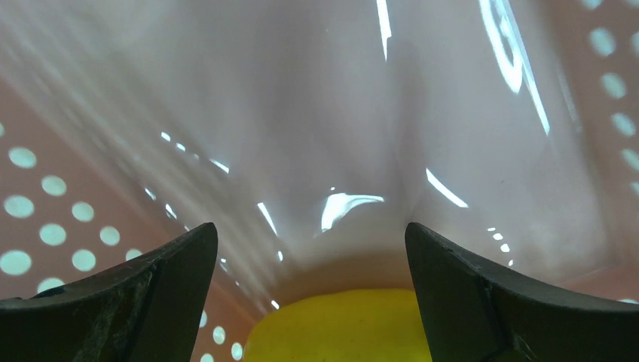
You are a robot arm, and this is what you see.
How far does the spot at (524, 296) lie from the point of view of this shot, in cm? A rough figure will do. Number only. 7
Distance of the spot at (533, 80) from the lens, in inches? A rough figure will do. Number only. 5
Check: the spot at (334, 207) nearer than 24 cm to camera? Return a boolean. true
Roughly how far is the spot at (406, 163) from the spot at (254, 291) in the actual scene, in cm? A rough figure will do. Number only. 11
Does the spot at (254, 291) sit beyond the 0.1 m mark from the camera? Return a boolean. true
